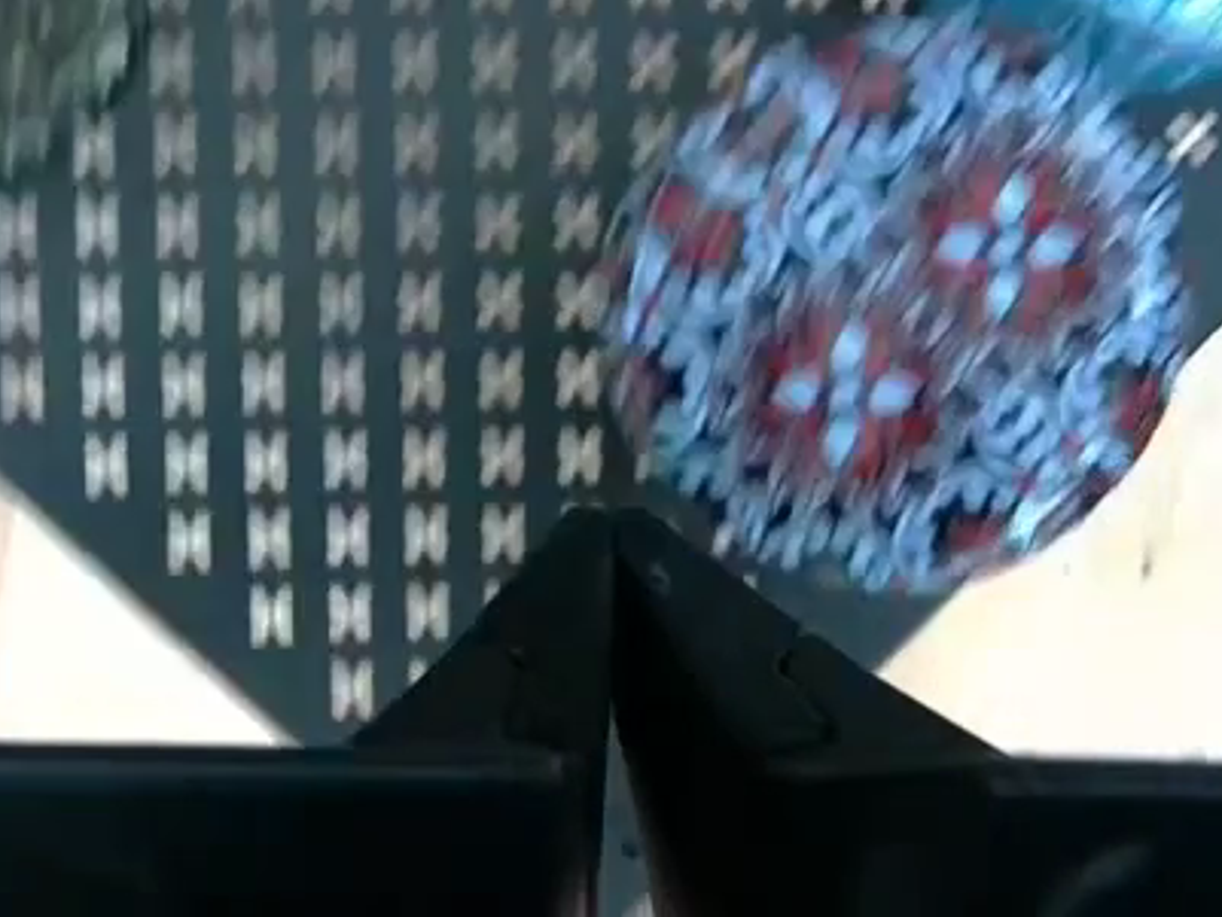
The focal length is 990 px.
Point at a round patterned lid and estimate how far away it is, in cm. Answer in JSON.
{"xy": [897, 312], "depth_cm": 10.8}
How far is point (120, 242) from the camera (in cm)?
13.9
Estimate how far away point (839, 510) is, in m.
0.110
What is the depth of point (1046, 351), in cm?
10.9
